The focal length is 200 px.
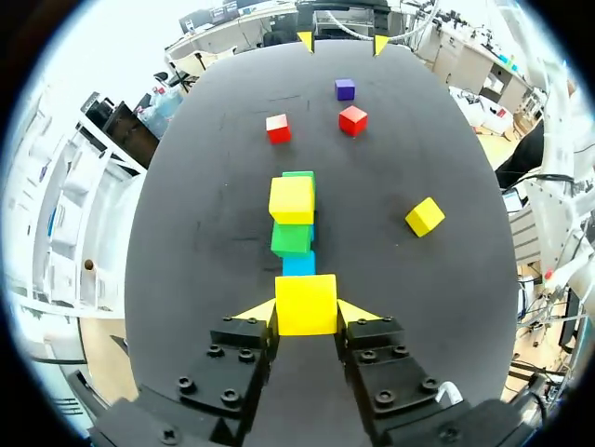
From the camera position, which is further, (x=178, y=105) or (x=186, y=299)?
(x=178, y=105)

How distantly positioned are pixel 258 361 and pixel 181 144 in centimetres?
40.5

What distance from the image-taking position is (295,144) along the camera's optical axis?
0.884 ft

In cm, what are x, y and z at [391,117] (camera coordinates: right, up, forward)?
(14.5, 18.7, 27.2)

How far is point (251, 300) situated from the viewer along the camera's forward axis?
0.686 feet

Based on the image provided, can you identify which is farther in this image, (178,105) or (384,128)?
(178,105)

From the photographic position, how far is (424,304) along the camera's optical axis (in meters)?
0.186

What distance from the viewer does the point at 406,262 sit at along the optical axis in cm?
20.4

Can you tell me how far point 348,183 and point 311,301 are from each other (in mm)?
175

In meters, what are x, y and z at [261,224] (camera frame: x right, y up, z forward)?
(-0.055, 0.004, 0.236)

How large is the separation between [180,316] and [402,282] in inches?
11.29

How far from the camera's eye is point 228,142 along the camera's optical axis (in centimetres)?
28.9

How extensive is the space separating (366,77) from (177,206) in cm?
44.5

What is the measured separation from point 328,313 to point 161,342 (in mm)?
280

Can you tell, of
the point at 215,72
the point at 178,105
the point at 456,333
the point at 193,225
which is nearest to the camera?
the point at 456,333

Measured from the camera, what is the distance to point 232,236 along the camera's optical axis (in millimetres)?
236

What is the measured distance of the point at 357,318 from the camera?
85mm

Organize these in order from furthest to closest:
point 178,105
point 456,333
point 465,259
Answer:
point 178,105, point 465,259, point 456,333

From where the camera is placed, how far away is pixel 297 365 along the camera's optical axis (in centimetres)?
18.1

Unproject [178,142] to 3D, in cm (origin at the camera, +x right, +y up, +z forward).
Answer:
(-26.5, 17.8, 31.5)

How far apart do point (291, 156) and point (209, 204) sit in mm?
135

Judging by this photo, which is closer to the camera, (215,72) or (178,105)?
(215,72)

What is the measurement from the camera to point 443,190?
225 mm
